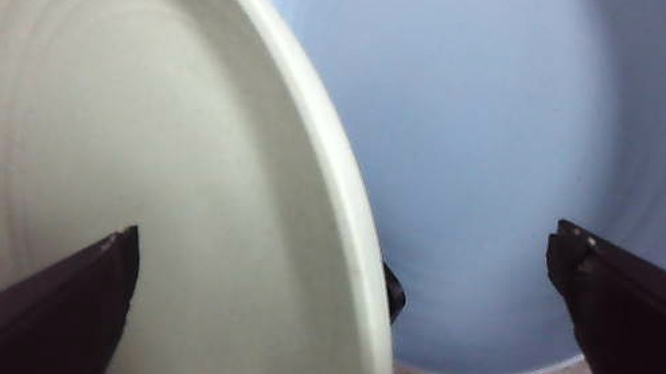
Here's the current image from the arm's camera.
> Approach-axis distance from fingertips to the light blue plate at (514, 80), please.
8.3cm
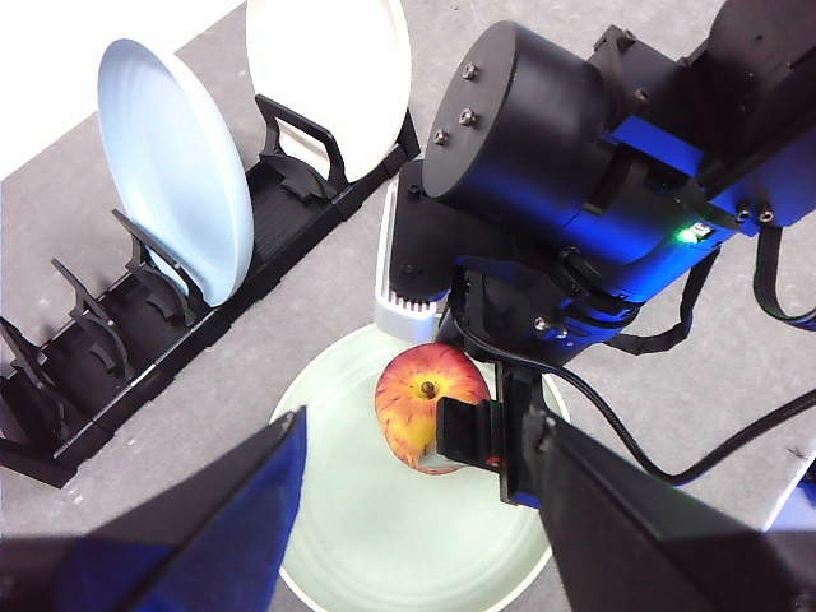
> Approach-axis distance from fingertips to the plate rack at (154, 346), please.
31.2cm
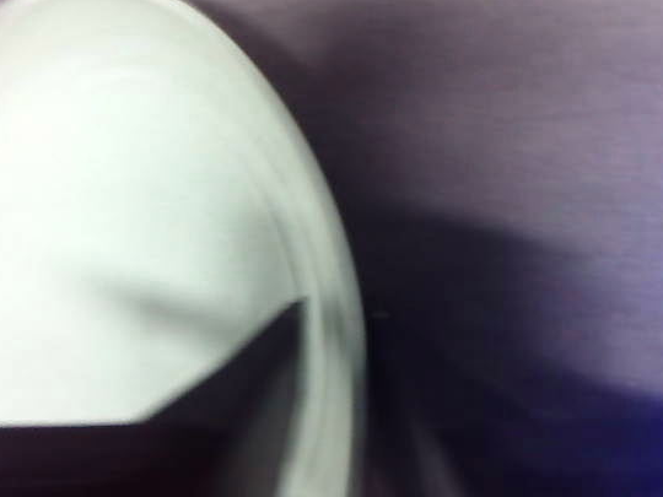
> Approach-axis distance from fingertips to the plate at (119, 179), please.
4.8cm
